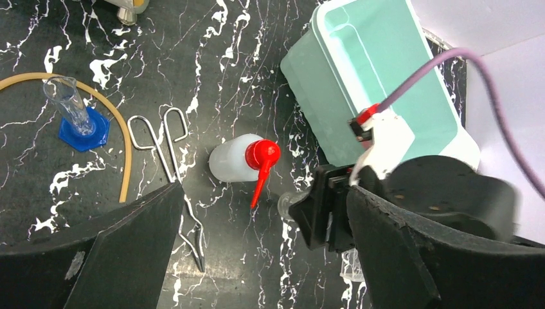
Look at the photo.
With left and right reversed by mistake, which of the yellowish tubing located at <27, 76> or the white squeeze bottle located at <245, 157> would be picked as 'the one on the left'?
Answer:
the white squeeze bottle
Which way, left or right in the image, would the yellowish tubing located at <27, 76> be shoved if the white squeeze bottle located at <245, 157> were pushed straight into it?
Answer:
left
